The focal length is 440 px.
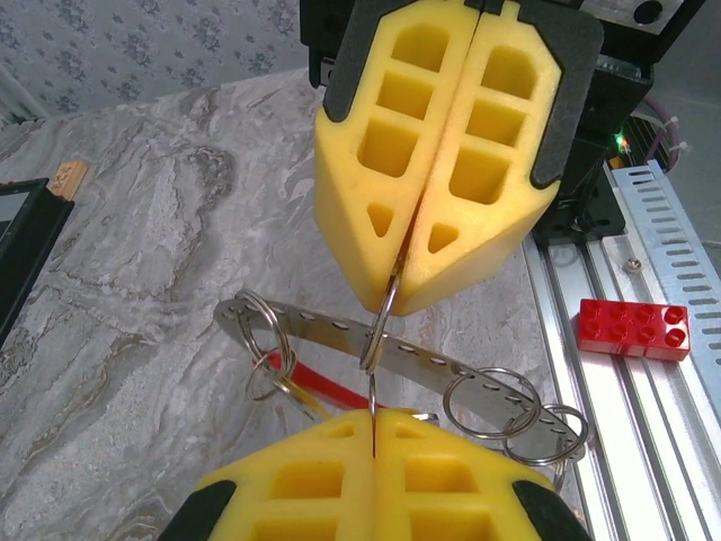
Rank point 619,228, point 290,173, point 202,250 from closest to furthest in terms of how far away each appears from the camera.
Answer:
point 619,228 < point 202,250 < point 290,173

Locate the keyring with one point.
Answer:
(380,327)

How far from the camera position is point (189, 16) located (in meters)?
0.621

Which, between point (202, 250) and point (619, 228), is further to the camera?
point (202, 250)

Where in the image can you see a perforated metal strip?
(451,365)

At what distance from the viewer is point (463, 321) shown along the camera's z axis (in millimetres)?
342

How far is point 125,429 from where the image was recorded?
0.350 m

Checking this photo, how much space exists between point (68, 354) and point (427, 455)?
1.448ft

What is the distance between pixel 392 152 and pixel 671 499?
11.17 inches

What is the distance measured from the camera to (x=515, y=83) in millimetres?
95

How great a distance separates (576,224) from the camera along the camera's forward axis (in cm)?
35.9

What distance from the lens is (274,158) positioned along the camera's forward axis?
49.9cm

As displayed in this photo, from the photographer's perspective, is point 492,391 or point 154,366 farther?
point 154,366

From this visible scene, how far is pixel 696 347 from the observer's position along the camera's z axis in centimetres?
29.6

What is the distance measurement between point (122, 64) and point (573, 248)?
27.80 inches

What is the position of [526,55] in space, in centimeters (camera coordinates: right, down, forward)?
(3.3, -4.5, 9.1)

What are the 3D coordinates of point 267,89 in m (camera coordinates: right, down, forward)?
(-0.130, -0.239, 0.580)

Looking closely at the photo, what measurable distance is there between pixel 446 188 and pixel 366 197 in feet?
0.052

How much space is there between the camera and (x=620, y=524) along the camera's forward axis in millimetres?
252
